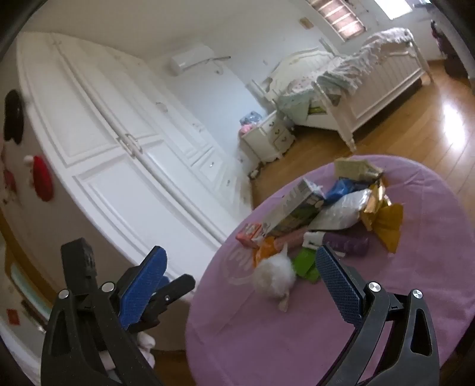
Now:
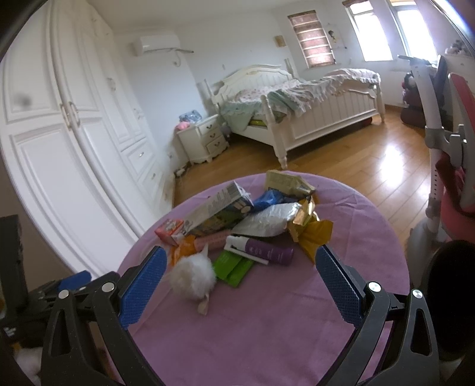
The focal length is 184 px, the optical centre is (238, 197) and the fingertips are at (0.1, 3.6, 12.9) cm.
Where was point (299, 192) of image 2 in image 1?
[368, 177]
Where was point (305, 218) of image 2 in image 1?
[376, 204]
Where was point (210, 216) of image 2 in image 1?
[286, 216]
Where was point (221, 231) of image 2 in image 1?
[298, 228]
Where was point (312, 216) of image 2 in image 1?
[383, 201]
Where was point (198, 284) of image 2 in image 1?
[278, 282]
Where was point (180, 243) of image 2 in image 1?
[260, 245]
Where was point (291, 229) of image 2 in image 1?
[364, 218]
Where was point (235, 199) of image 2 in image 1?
[307, 196]
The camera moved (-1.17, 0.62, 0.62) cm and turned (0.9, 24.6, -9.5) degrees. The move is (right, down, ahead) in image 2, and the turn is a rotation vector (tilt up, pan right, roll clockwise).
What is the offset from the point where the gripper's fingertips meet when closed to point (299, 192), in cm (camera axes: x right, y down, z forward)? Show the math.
In image 1: (368, 177)
Lens distortion: too large to triangulate
Depth ≈ 34.0 cm
Right of the camera ≈ 11.7 cm
Down from the camera ≈ -1.0 cm
From the fingertips = (right, down, depth) - fingertips = (11.7, -1.0, 34.0) - (0.1, 3.6, 12.9) = (11.6, -4.6, 21.1) cm
Between the fingers? no
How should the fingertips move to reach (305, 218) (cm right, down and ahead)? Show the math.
In image 1: (376, 204)
Lens distortion: too large to triangulate
Depth ≈ 27.4 cm
Right of the camera ≈ 10.5 cm
Down from the camera ≈ 3.3 cm
From the fingertips = (right, down, depth) - fingertips = (10.5, 3.3, 27.4) - (0.1, 3.6, 12.9) = (10.4, -0.3, 14.5) cm
Between the fingers? no
